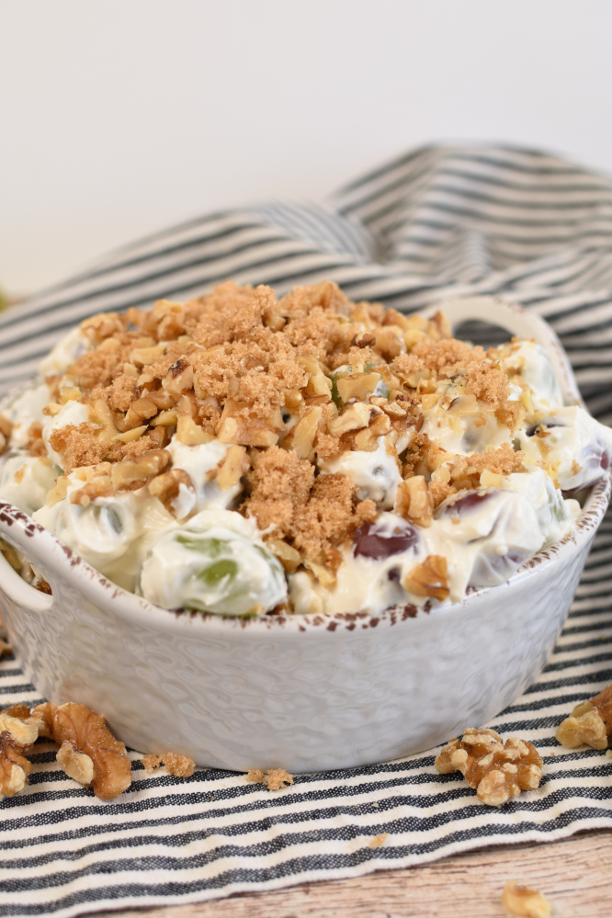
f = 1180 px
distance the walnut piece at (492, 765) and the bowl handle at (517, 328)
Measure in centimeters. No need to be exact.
14 centimeters

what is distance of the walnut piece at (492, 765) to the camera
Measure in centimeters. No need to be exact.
28 centimeters

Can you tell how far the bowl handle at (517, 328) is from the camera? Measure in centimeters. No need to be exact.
37 centimeters

